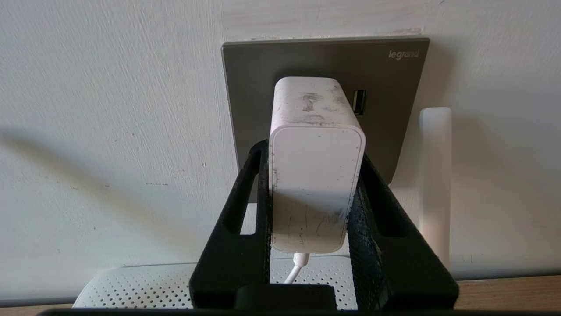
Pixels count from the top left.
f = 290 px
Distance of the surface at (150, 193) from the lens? 0.179 meters
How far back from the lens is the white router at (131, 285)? 0.208 meters
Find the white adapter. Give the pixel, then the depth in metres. (317, 170), 0.095 meters
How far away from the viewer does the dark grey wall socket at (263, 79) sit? 0.128 meters
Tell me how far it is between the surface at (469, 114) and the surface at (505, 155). 0.043 meters
